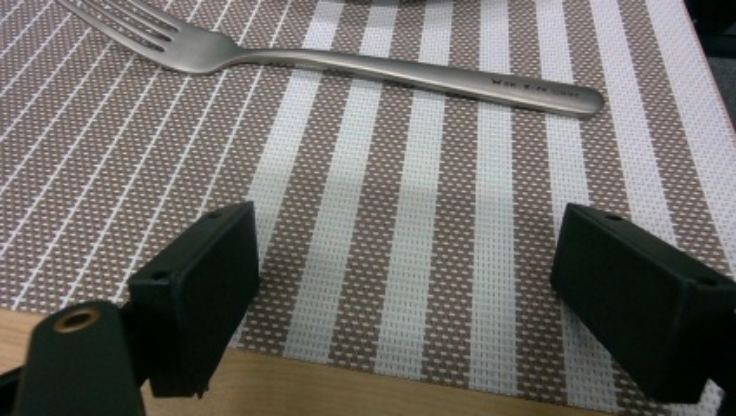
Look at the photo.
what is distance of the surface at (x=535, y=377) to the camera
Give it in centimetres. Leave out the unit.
9.0
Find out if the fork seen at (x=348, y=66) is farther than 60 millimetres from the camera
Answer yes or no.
yes
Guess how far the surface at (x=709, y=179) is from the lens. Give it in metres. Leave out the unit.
0.115
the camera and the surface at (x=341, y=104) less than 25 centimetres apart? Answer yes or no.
yes
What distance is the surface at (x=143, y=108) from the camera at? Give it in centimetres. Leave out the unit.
13.0
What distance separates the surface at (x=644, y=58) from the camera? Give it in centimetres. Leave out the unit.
14.0
